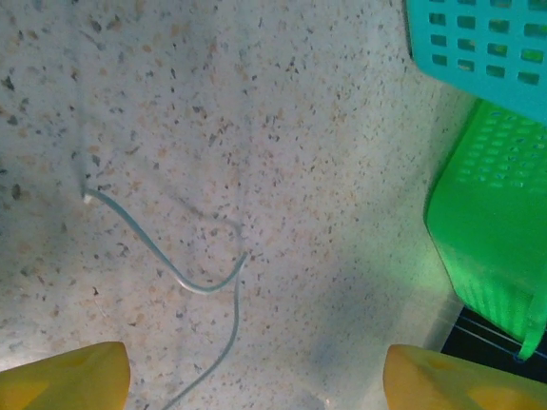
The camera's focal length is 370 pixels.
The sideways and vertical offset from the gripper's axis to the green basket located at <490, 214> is 6.3 inches right and 1.3 inches down.
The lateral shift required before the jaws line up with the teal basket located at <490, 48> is 3.8 inches right.
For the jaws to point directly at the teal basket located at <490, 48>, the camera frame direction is up.
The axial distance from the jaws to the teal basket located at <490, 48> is 4.2 inches.
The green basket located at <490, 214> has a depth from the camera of 9.8 inches.
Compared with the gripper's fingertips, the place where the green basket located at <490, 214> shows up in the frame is higher.
